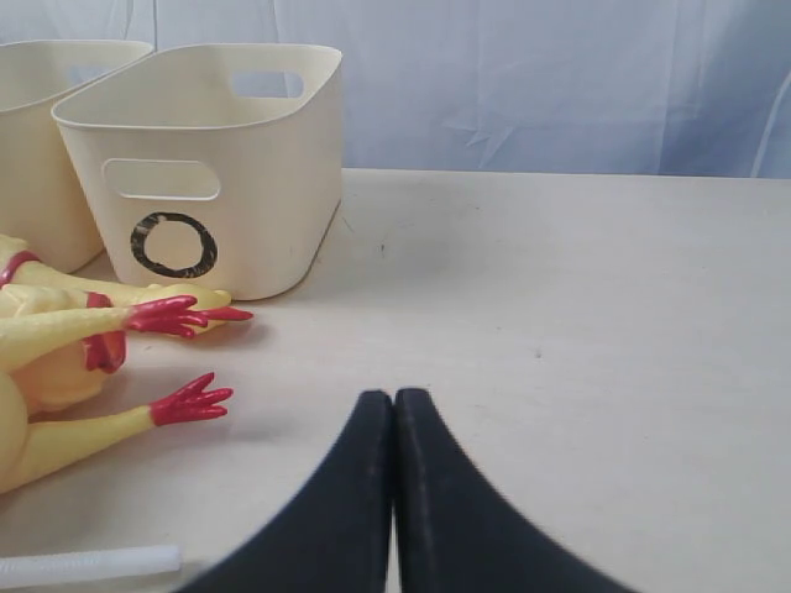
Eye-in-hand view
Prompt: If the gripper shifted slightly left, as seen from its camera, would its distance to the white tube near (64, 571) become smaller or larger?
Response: smaller

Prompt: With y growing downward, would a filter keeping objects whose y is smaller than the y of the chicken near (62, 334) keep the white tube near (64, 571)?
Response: no

